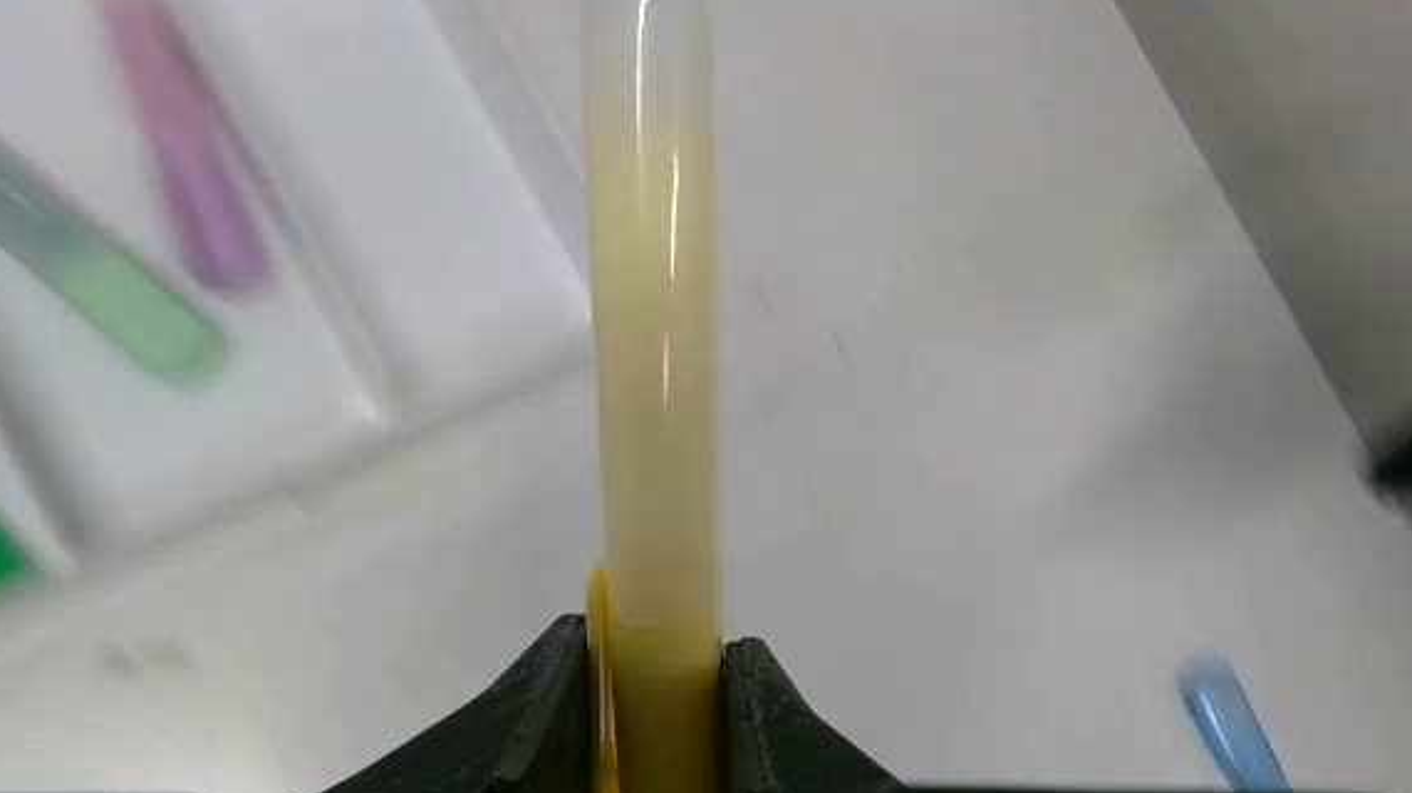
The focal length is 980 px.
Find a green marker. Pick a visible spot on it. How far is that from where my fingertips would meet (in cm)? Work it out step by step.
Where the fingertips would meet: pixel (659, 648), depth ~ 14.9 cm
Green marker: pixel (112, 288), depth ~ 30.2 cm
Forward = object depth - fingertip depth = 30.2 - 14.9 = 15.3 cm
Right of the fingertips ~ -17.7 cm
Down from the fingertips ~ -9.5 cm
Distance = sqrt(forward**2 + right**2 + down**2) = sqrt(15.3**2 + (-17.7)**2 + (-9.5)**2) = 25.3 cm
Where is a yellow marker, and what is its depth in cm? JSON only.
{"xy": [645, 21], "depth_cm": 10.6}
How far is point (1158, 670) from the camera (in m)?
0.440
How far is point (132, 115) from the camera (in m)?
0.316
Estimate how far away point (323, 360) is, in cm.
33.2
